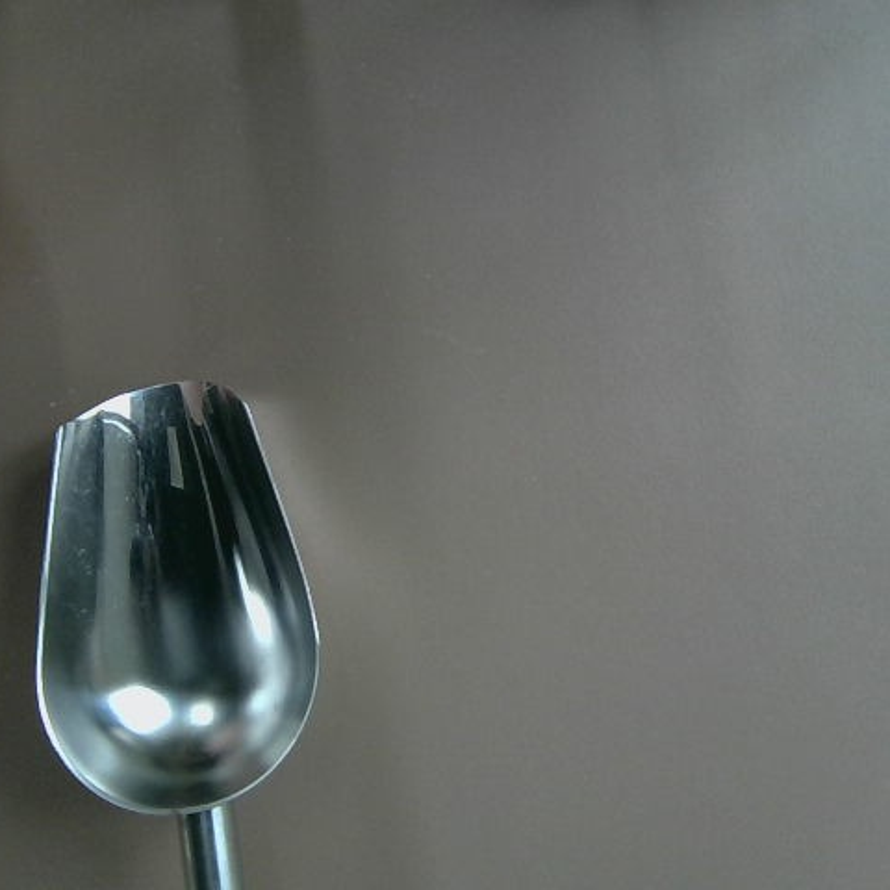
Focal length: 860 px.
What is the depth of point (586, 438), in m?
0.326
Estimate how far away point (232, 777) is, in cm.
29.3
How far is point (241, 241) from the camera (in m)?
0.324
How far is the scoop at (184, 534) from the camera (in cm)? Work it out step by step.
Real size ≈ 15.0 cm
Opposite edges: (167, 813), (194, 383)
Size in the image = sqrt((194 - 167)^2 + (813 - 383)^2) = 431 px
Distance = focal length * real size / size in the image = 860 * 15.0 / 431 = 29.9 cm
